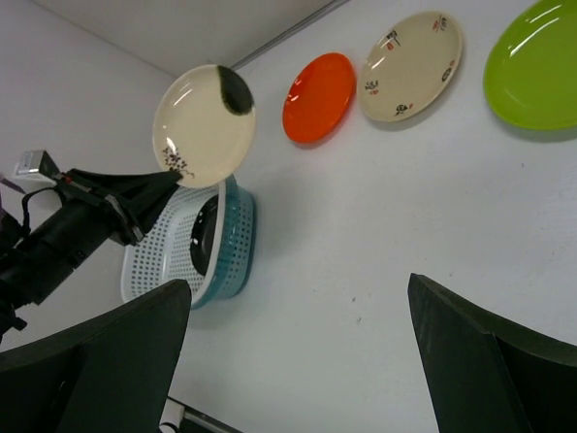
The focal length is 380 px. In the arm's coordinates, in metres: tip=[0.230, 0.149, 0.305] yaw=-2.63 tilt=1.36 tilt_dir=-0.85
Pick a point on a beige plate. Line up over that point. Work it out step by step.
Beige plate: pixel (408, 68)
Spot straight below the gripper: (526, 346)
Error right in the picture ≈ -0.061 m
Error up in the picture ≈ 0.353 m
Picture right, in the arm's axes = (cos(yaw), sin(yaw)) = (cos(-2.63), sin(-2.63)) = (-0.872, -0.490)
Picture up, in the arm's axes = (-sin(yaw), cos(yaw)) = (0.490, -0.872)
Move = error right × picture right + error up × picture up = -0.061 × (-0.872, -0.490) + 0.353 × (0.490, -0.872) = (0.226, -0.278) m
Target = tip + move = (0.230, 0.149) + (0.226, -0.278) = (0.456, -0.129) m
Distance to move = √(0.226² + (-0.278)²) = 0.358 m
Already lined up (within 0.02 m)? 0.358 ≥ 0.02, so no
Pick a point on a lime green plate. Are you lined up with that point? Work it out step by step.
Lime green plate: pixel (553, 72)
Spot straight below the gripper: (526, 346)
Error right in the picture ≈ 0.082 m
Error up in the picture ≈ 0.246 m
Picture right, in the arm's axes = (cos(yaw), sin(yaw)) = (cos(-2.63), sin(-2.63)) = (-0.872, -0.490)
Picture up, in the arm's axes = (-sin(yaw), cos(yaw)) = (0.490, -0.872)
Move = error right × picture right + error up × picture up = 0.082 × (-0.872, -0.490) + 0.246 × (0.490, -0.872) = (0.049, -0.255) m
Target = tip + move = (0.230, 0.149) + (0.049, -0.255) = (0.279, -0.106) m
Distance to move = √(0.049² + (-0.255)²) = 0.260 m
Lined up (within 0.02 m)? 0.260 ≥ 0.02, so no
